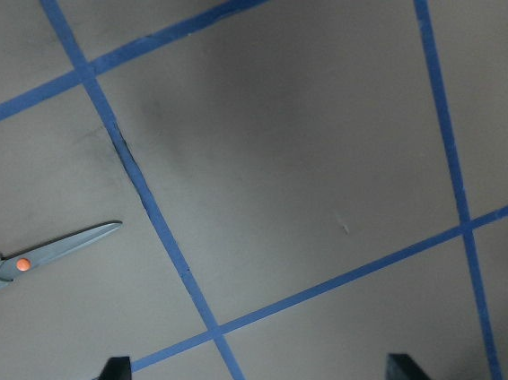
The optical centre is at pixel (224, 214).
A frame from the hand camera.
Estimate the offset from the camera to the blade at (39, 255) in inches, expressed along x right, y down, z forward. (-5.7, 1.3, 12.7)
